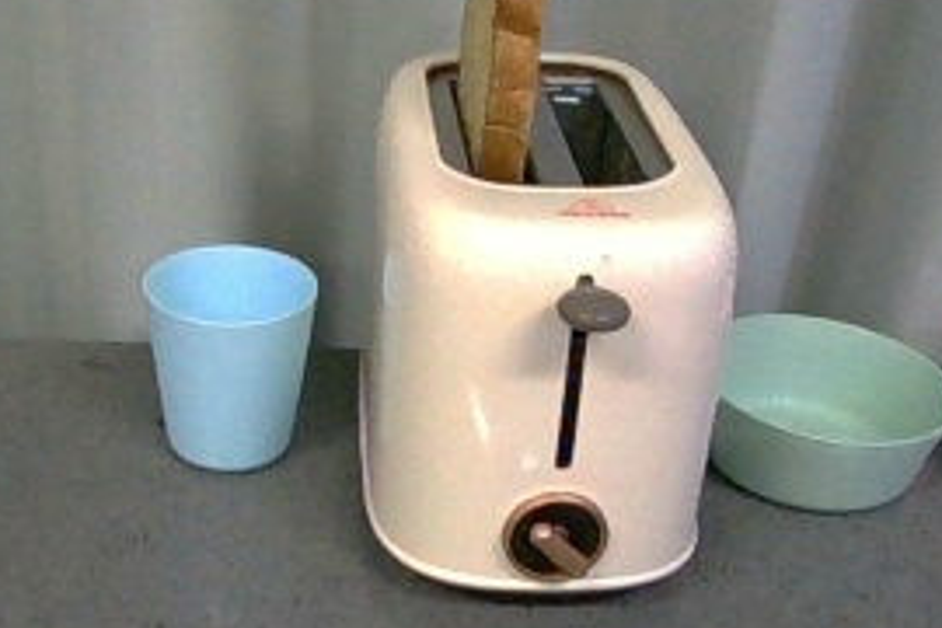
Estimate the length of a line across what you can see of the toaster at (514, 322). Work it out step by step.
Physical size ≈ 12.7 cm
Edge pixels: (375, 312), (723, 337)
Apparent size = √((723 − 375)² + (337 − 312)²) = 349 px
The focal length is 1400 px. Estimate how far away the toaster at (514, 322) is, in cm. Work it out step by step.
Depth = focal length × physical size / apparent size = 1400 × 12.7 / 349 = 50.9 cm
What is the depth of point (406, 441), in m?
0.532
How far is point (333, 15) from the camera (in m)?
0.681
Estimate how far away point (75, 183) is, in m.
0.718
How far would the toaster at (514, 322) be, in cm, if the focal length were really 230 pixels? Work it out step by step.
Depth = focal length × physical size / apparent size = 230 × 12.7 / 349 = 8.4 cm
